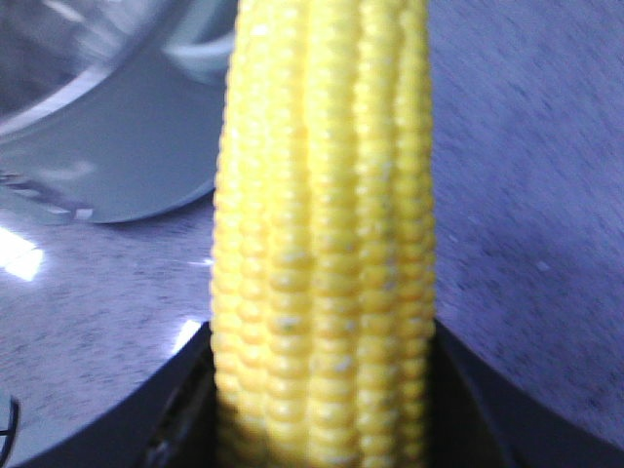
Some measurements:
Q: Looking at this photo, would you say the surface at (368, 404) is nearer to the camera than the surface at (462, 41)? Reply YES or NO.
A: YES
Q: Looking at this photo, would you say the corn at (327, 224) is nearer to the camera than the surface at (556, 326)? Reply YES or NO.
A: YES
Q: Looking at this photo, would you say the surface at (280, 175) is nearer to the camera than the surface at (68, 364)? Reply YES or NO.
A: YES
